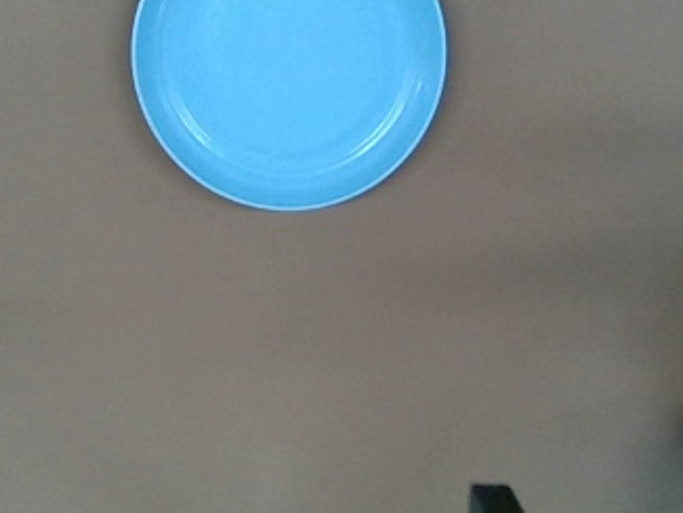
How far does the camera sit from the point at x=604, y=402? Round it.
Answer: 63cm
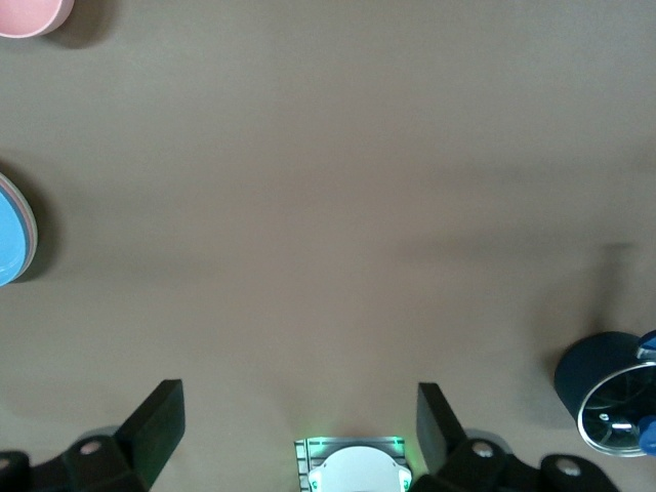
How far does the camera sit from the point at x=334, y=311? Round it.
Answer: 60cm
